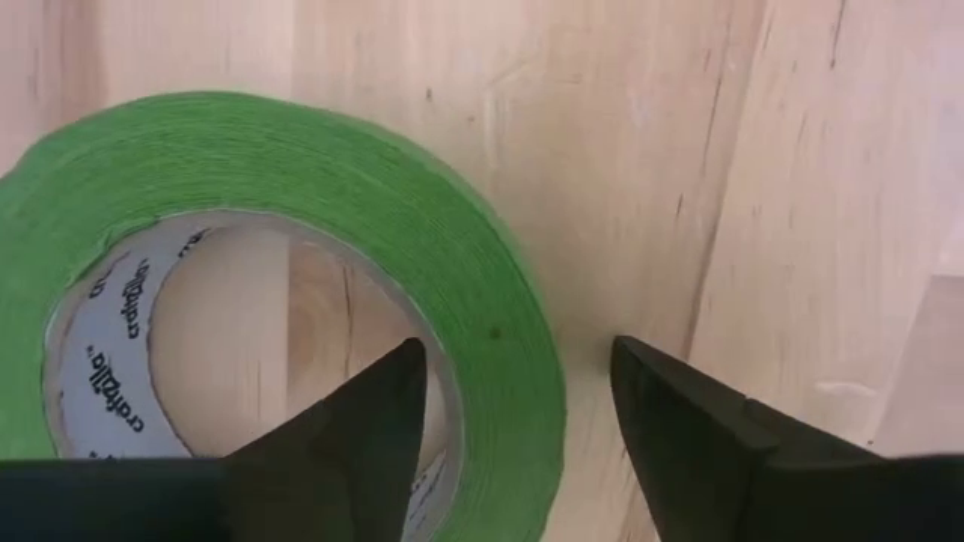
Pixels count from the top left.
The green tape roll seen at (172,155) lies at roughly 8.0 centimetres from the camera.
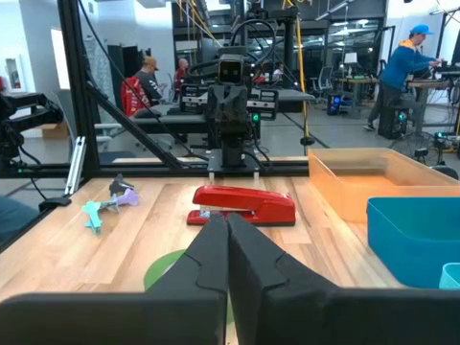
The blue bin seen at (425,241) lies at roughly 33.7 centimetres from the camera.
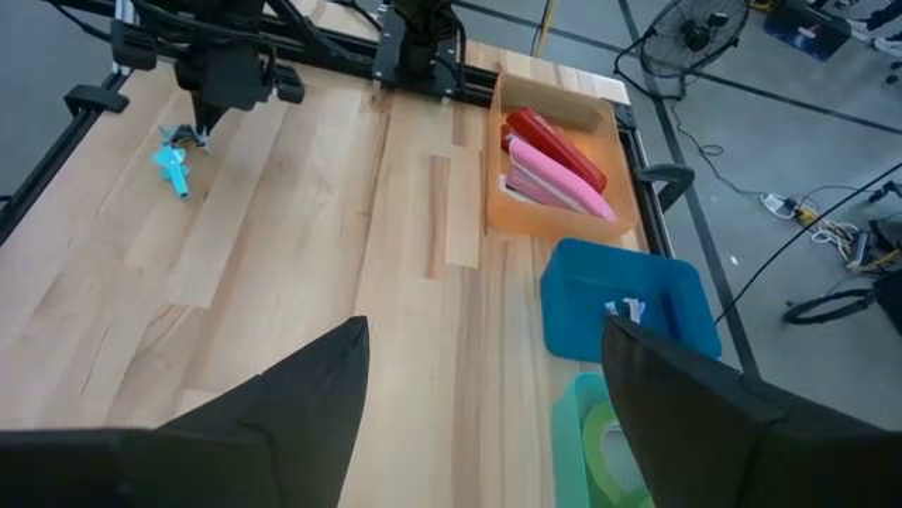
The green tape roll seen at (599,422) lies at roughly 45.1 centimetres from the camera.
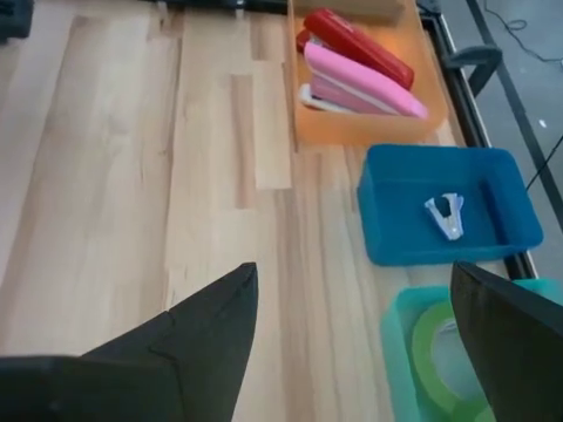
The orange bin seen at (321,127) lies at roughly 45.2 centimetres from the camera.
